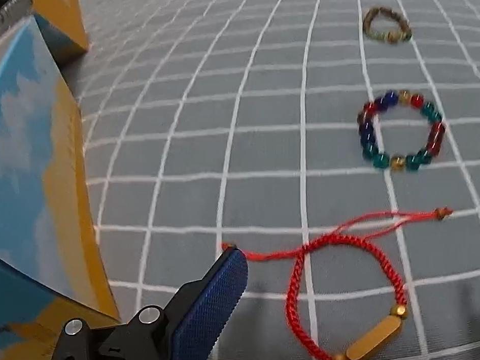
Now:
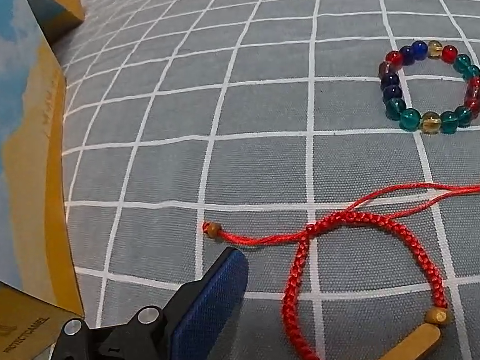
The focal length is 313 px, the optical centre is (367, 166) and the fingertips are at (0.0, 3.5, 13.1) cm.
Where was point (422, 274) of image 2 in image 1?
[388, 280]
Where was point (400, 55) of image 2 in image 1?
[375, 105]
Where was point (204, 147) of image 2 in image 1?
[218, 183]
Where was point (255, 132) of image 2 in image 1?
[259, 171]
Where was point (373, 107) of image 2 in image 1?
[352, 151]
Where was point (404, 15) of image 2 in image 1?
[380, 64]
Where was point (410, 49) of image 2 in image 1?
[383, 100]
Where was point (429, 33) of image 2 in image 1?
[401, 80]
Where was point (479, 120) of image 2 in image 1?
[439, 158]
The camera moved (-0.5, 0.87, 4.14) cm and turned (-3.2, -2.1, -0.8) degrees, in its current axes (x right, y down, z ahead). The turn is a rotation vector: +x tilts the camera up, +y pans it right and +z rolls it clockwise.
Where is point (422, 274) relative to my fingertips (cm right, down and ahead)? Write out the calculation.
In image 1: (388, 280)
Lens distortion: too large to triangulate
Estimated depth ≈ 10.8 cm
Right of the camera ≈ 2.0 cm
Down from the camera ≈ 3.9 cm
From the fingertips = (right, down, depth) - fingertips = (2.0, 3.9, 10.8) - (0.0, 3.5, 13.1) = (2.0, 0.4, -2.3) cm
Between the fingers? maybe
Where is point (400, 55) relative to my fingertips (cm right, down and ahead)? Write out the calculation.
In image 1: (375, 105)
Lens distortion: too large to triangulate
Estimated depth ≈ 16.9 cm
Right of the camera ≈ 1.9 cm
Down from the camera ≈ -6.3 cm
From the fingertips = (right, down, depth) - fingertips = (1.9, -6.3, 16.9) - (0.0, 3.5, 13.1) = (1.9, -9.8, 3.8) cm
Between the fingers? no
